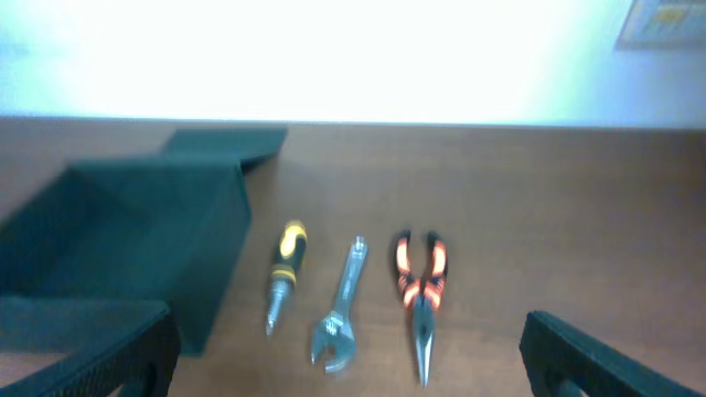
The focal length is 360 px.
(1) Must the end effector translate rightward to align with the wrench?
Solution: no
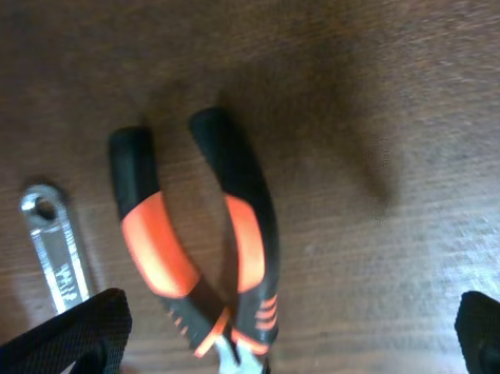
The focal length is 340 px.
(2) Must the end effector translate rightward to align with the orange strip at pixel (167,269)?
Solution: no
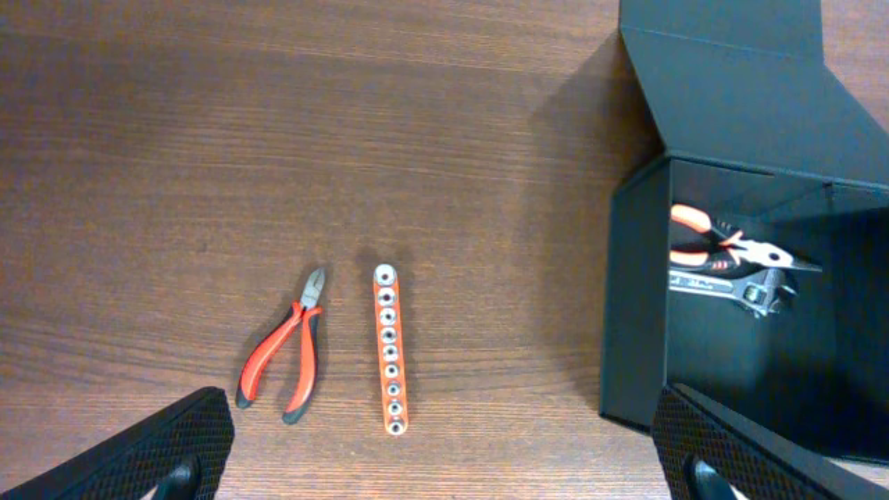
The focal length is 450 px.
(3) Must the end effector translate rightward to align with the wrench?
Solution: yes
